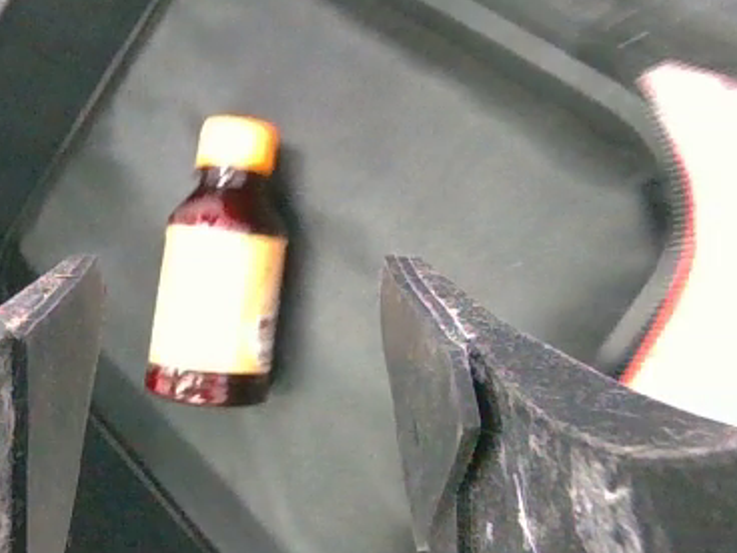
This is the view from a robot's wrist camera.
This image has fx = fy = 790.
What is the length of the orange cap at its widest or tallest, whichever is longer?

About 30 mm.

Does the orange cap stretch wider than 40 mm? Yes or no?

No

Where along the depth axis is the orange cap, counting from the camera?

The orange cap sits about 295 mm away.

